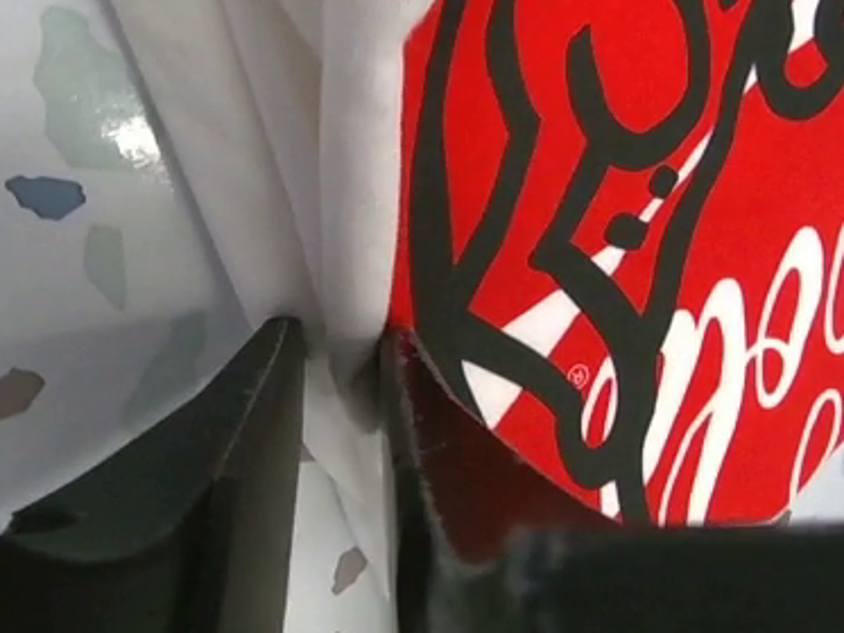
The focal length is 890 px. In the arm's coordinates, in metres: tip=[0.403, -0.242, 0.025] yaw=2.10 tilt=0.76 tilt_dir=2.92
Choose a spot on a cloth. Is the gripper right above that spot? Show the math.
Cloth: pixel (607, 5)
Where the gripper would land: (339, 338)
Offset right in the image ≈ 0.050 m
Offset up in the image ≈ 0.054 m
Image right, in the arm's axes = (cos(yaw), sin(yaw)) = (cos(2.10), sin(2.10)) = (-0.505, 0.863)
Image up, in the arm's axes = (-sin(yaw), cos(yaw)) = (-0.863, -0.505)
Move = offset right × image right + offset up × image up = 0.050 × (-0.505, 0.863) + 0.054 × (-0.863, -0.505) = (-0.072, 0.016) m
New position = tip + move = (0.403, -0.242) + (-0.072, 0.016) = (0.331, -0.226) m
Distance to move = √((-0.072)² + 0.016²) = 0.074 m
Lined up (within 0.02 m)? 0.074 ≥ 0.02, so no
